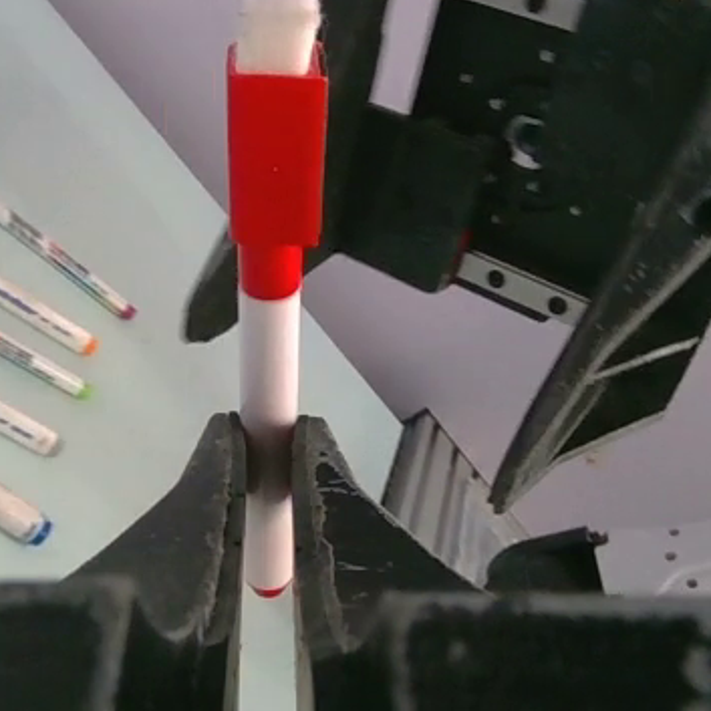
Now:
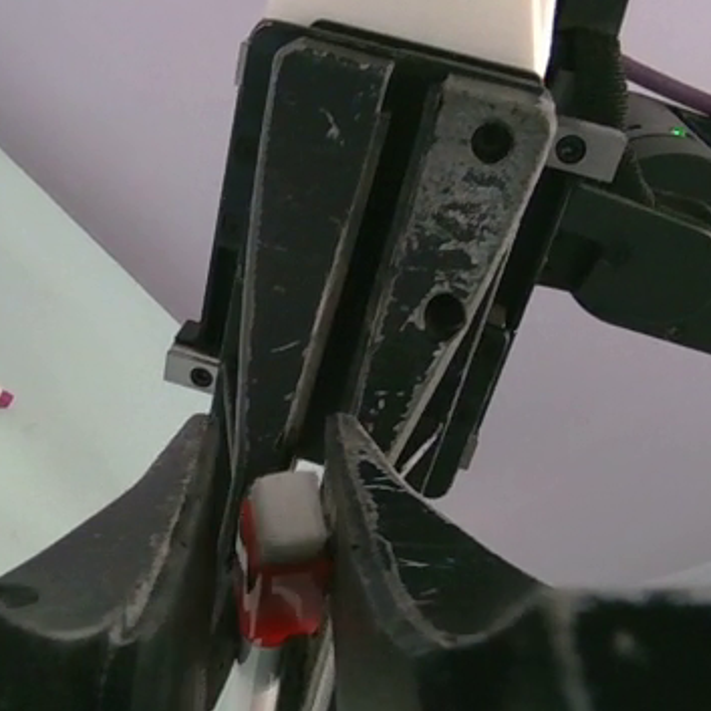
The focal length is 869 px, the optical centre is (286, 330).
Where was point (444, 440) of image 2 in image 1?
moved
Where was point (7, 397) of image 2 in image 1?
[130, 311]
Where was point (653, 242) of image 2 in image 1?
moved
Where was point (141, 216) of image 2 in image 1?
hidden
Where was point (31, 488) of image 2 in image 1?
[152, 393]
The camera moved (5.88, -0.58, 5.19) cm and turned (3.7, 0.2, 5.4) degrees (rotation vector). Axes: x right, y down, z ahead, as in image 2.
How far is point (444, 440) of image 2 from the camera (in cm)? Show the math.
Same point in image 1: it moved, so can't triangulate
Depth by eye ≈ 19.5 cm
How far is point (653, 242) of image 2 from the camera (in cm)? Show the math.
Same point in image 1: it moved, so can't triangulate
Depth by eye ≈ 24.2 cm
